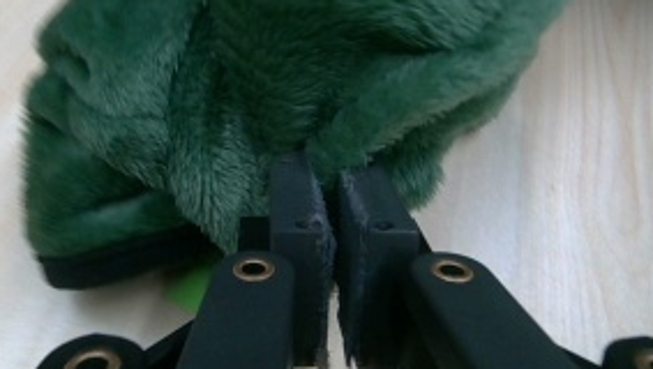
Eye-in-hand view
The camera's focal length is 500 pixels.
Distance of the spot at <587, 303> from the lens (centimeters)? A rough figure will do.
That's 16 centimeters.

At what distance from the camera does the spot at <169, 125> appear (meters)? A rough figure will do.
0.10 meters or so.

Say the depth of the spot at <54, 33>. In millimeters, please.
About 101 millimeters.

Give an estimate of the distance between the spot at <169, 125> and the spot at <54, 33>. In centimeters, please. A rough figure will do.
approx 4 centimeters

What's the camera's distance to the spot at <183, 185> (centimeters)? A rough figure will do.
Roughly 10 centimeters from the viewpoint.

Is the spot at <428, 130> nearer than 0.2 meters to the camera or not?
yes

